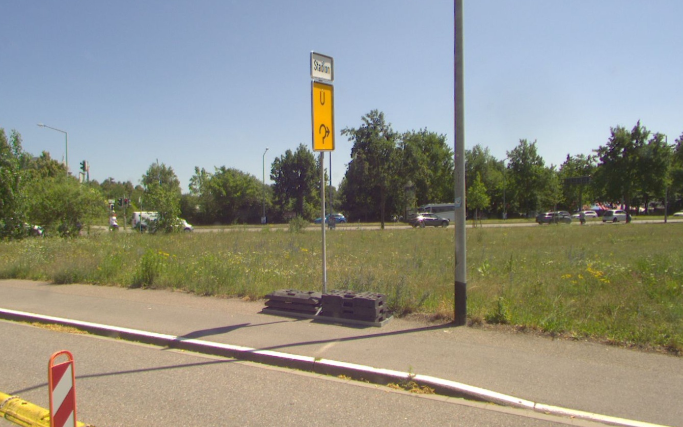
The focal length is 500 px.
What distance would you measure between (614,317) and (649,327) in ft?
1.92

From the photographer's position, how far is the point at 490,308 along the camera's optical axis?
24.5ft

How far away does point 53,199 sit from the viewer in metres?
24.3

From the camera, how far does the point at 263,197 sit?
73079 mm

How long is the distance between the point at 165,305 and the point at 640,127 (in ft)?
196

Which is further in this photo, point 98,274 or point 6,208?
point 6,208

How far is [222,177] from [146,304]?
61.5m

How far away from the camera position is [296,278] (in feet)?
30.7

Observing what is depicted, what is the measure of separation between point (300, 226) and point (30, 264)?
81.9 ft

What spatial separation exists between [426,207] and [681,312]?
222 feet

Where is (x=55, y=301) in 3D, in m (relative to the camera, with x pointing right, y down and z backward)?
(-4.95, 1.46, -8.21)

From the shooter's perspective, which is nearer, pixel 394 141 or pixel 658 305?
pixel 658 305

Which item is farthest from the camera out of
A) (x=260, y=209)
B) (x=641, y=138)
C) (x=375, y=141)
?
(x=260, y=209)

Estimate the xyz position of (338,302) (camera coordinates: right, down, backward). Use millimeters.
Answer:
(-49, 1145, -6726)

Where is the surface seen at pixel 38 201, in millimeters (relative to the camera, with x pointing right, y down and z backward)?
(-15429, -603, -24143)

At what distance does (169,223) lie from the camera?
31.5 m

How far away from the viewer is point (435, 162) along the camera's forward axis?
241 feet

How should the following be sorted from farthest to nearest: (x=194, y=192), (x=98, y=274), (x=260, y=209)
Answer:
(x=260, y=209) → (x=194, y=192) → (x=98, y=274)

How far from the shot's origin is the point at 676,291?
869cm

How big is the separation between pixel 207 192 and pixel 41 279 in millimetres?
58707

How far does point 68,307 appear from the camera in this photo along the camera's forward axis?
7.71 m

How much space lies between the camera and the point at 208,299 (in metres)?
8.25

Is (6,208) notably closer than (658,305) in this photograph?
No
